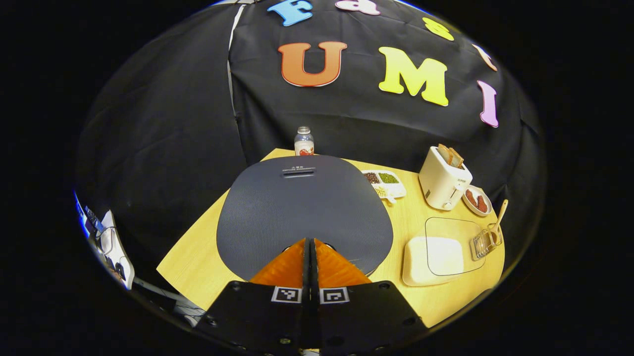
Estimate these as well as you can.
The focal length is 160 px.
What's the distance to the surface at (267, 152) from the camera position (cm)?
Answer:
Depth: 80.7 centimetres.
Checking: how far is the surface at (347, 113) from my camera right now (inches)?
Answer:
Around 23.1 inches.
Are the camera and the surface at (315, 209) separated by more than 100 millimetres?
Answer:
yes
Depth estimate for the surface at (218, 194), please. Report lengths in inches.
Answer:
Somewhere near 30.7 inches.
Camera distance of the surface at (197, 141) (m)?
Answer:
Estimated at 0.575 metres.
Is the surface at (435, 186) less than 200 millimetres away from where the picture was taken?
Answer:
no
